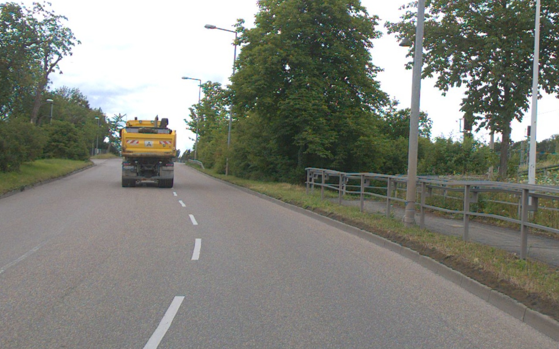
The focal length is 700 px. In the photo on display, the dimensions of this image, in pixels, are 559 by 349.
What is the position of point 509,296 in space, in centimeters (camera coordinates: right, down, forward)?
(249, 127, 751)

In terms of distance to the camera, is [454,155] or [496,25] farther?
[454,155]

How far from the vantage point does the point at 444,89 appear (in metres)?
24.5

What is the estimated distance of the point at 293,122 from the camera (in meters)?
33.7

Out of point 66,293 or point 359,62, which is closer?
point 66,293

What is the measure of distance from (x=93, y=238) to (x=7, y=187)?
15.1 metres

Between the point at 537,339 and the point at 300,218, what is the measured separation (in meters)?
13.3

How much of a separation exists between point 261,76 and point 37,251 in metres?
22.9

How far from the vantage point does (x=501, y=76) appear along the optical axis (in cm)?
2071

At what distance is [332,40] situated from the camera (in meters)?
35.0

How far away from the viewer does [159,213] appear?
20.6 metres

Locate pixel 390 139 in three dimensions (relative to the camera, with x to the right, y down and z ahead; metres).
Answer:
(6.61, -1.97, 41.55)

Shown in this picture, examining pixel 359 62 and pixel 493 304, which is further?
pixel 359 62

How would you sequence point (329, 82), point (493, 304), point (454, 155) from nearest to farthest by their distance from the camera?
point (493, 304) → point (454, 155) → point (329, 82)

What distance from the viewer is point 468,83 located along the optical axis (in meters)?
24.2

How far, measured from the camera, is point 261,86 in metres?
33.9

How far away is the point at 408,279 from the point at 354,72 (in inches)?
1034

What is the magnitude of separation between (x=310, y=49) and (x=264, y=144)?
20.7 ft

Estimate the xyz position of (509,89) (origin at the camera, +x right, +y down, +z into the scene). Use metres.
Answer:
(7.29, -2.59, 21.89)

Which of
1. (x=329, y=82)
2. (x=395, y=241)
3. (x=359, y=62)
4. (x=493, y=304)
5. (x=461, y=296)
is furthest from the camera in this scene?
(x=359, y=62)

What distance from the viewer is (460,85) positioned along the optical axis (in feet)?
74.2

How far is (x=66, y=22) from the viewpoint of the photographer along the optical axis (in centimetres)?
3884

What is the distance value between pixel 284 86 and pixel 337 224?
17926 millimetres
